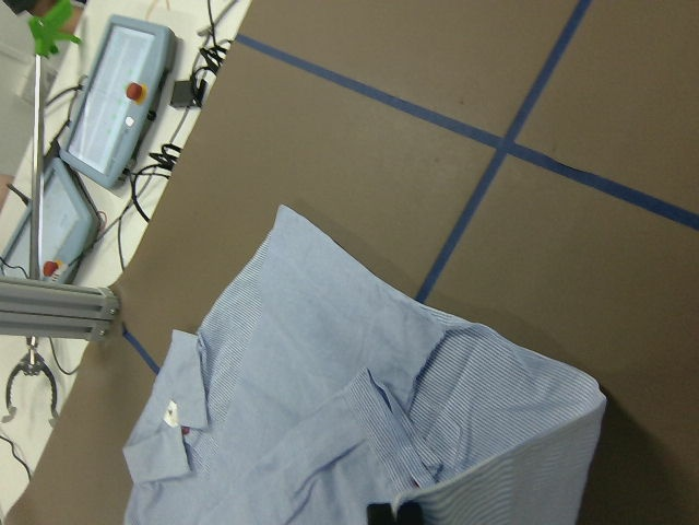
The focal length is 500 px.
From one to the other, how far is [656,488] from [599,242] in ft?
0.548

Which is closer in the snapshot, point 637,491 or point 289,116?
point 637,491

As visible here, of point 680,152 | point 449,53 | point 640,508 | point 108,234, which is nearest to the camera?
point 640,508

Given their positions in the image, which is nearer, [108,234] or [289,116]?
[289,116]

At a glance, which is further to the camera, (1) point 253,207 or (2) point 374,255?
(1) point 253,207

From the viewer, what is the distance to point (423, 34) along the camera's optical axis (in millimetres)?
486

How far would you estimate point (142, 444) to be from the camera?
606 millimetres

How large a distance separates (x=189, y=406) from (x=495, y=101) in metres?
0.452

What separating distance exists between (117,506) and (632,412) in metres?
0.581

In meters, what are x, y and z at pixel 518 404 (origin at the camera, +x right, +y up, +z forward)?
(0.125, -0.107, 0.379)

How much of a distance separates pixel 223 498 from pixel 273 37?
51.8 cm

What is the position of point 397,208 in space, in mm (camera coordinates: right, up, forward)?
(43, 49, 469)

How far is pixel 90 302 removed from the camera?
25.25 inches

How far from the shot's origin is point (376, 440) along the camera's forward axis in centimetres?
42.3

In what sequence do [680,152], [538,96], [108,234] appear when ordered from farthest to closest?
[108,234], [538,96], [680,152]

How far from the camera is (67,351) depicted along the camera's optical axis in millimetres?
924

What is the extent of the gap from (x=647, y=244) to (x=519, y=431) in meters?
0.162

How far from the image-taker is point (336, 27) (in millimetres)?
551

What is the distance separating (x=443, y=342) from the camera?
0.421 metres

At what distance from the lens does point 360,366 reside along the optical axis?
0.452 m

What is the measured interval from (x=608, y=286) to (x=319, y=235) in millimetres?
269

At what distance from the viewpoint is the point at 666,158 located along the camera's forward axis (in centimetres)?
35.4

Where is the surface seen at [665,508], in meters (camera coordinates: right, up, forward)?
(0.200, -0.157, 0.319)
